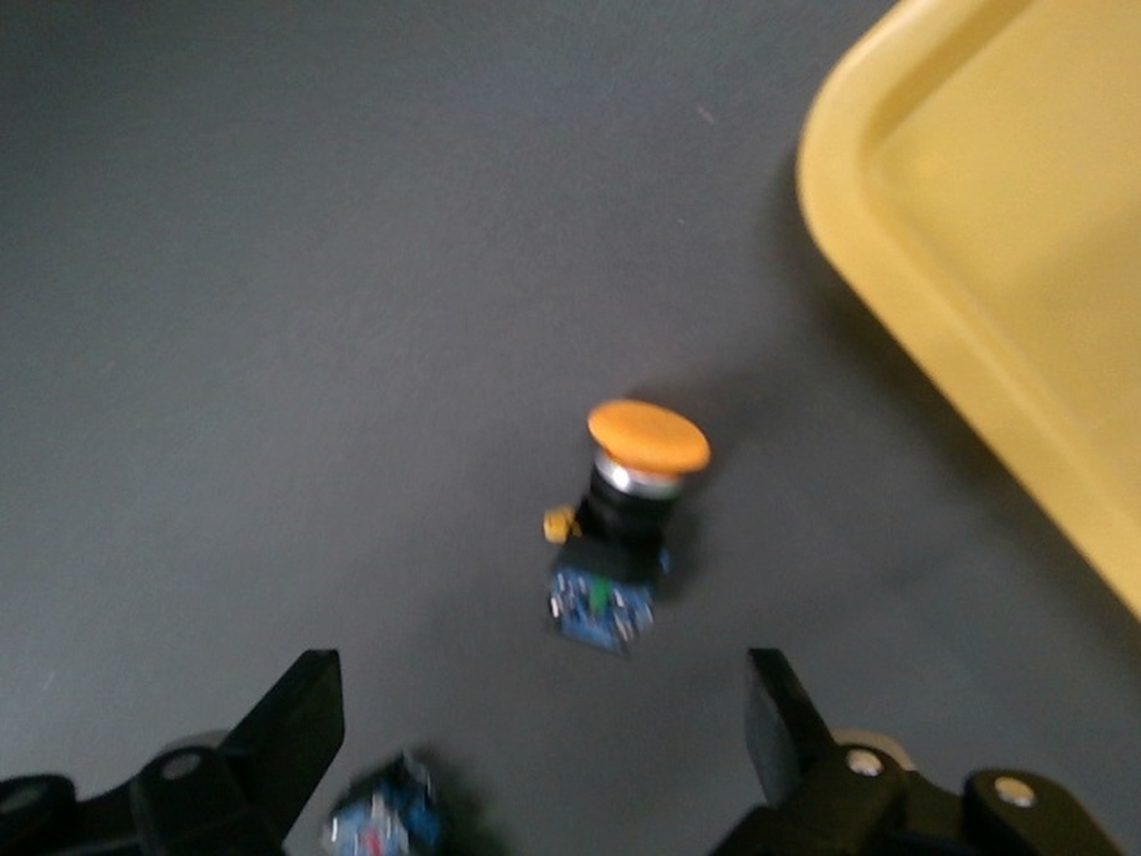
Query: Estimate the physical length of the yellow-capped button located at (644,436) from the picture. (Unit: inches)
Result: 1.5 in
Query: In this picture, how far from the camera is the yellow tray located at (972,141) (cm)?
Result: 19.7 cm
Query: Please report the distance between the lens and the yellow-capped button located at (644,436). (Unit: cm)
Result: 21.7 cm
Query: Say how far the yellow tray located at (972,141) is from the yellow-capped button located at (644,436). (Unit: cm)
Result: 12.7 cm
